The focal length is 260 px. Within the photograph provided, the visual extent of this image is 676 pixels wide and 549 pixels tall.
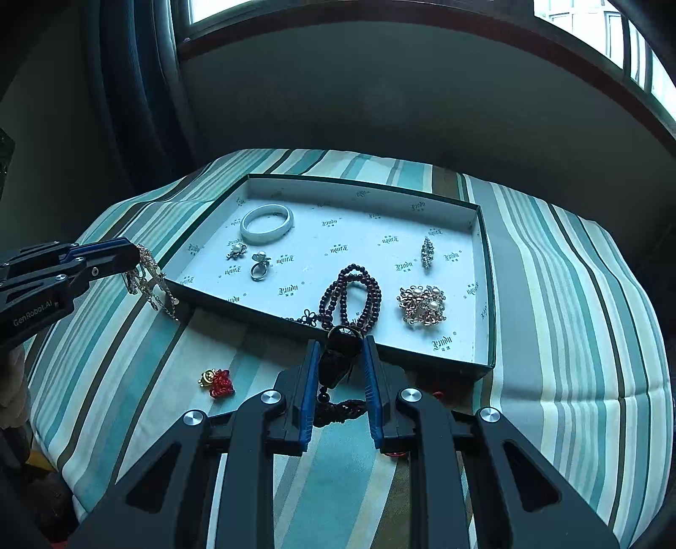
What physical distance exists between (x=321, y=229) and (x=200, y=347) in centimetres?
18.9

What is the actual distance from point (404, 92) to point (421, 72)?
0.256ft

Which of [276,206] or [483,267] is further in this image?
[276,206]

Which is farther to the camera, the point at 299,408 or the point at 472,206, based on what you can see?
the point at 472,206

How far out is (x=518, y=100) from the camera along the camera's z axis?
0.419 m

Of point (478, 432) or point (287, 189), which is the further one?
point (287, 189)

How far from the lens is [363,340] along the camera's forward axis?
0.118 m

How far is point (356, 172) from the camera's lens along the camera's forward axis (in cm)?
40.0

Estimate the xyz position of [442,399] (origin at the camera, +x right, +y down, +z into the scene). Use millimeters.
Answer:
(78, 89, 173)

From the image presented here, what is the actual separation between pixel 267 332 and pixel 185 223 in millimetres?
248

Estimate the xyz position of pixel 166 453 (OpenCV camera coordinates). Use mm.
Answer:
(-49, 48, 48)

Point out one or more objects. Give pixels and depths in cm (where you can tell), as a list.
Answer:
- gold bead (206,379): 18.3 cm
- red tassel (437,395)
- black tasselled pendant (338,359): 11.7 cm

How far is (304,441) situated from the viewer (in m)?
0.066

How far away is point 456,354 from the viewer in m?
0.195

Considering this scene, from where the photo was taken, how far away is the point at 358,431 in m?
0.163

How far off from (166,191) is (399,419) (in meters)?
0.663

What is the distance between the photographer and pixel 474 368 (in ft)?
0.518

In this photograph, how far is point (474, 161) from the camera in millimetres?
605
